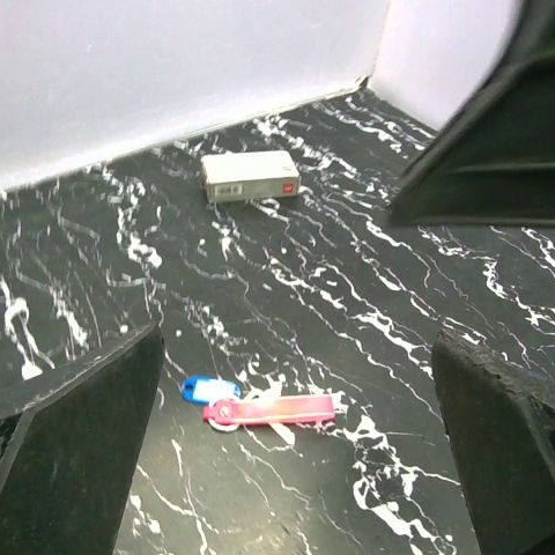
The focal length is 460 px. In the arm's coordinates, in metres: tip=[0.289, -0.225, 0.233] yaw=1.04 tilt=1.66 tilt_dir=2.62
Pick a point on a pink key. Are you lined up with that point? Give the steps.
Pink key: pixel (294, 409)
Spot straight below the gripper: (250, 539)
Gap right in the picture: about 0.026 m
Gap up in the picture: about 0.090 m
Picture right, in the arm's axes = (cos(yaw), sin(yaw)) = (cos(1.04), sin(1.04)) = (0.506, 0.862)
Picture up, in the arm's axes = (-sin(yaw), cos(yaw)) = (-0.862, 0.506)
Move = gap right * picture right + gap up * picture up = 0.026 * (0.506, 0.862) + 0.090 * (-0.862, 0.506) = (-0.064, 0.068) m
Target = tip + move = (0.289, -0.225) + (-0.064, 0.068) = (0.225, -0.157) m
Length of the move = sqrt((-0.064)^2 + 0.068^2) = 0.093 m
Lined up (within 0.02 m)? 0.093 >= 0.02, so no
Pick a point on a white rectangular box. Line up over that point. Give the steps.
White rectangular box: pixel (243, 176)
Spot straight below the gripper: (250, 539)
Gap right in the picture: about -0.043 m
Gap up in the picture: about 0.379 m
Picture right, in the arm's axes = (cos(yaw), sin(yaw)) = (cos(1.04), sin(1.04)) = (0.506, 0.862)
Picture up, in the arm's axes = (-sin(yaw), cos(yaw)) = (-0.862, 0.506)
Move = gap right * picture right + gap up * picture up = -0.043 * (0.506, 0.862) + 0.379 * (-0.862, 0.506) = (-0.348, 0.155) m
Target = tip + move = (0.289, -0.225) + (-0.348, 0.155) = (-0.059, -0.070) m
Length of the move = sqrt((-0.348)^2 + 0.155^2) = 0.381 m
Already lined up (within 0.02 m)? 0.381 >= 0.02, so no
